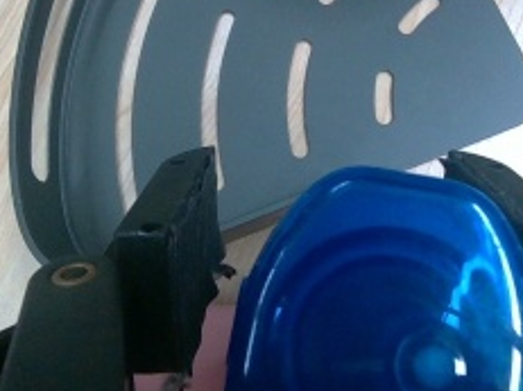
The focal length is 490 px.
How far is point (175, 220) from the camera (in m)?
0.079
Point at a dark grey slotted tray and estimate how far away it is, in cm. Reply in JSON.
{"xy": [467, 87], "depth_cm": 22.4}
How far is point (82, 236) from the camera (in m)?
0.220
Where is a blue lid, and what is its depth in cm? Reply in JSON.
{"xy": [386, 351], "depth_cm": 7.1}
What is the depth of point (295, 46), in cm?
23.3
